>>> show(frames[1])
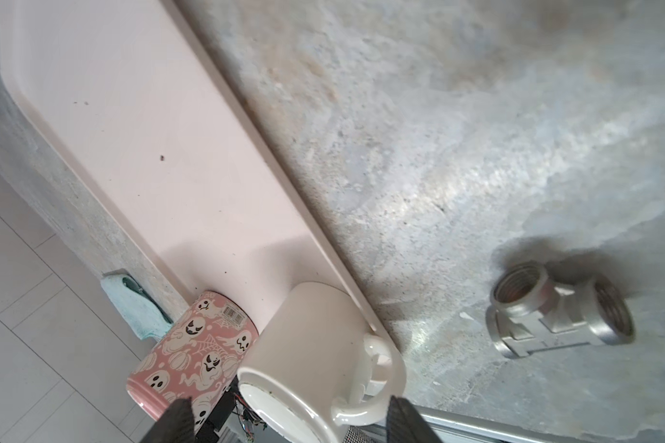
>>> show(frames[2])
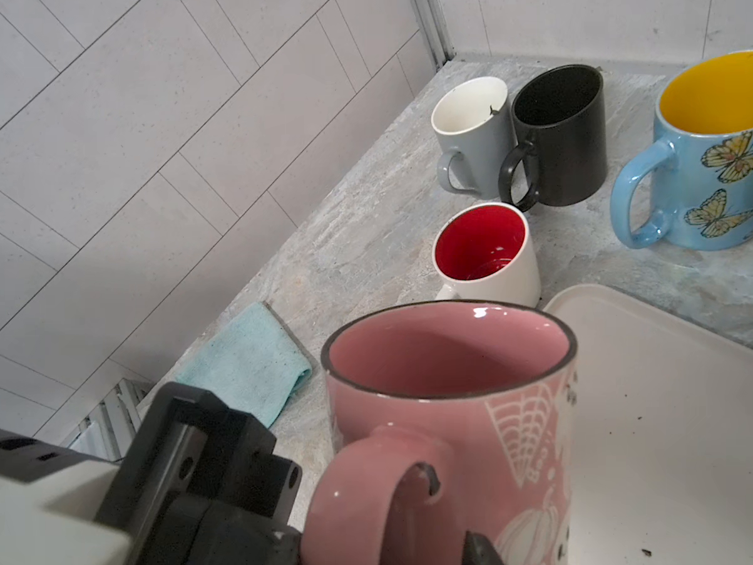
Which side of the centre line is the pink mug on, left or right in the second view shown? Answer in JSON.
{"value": "right"}
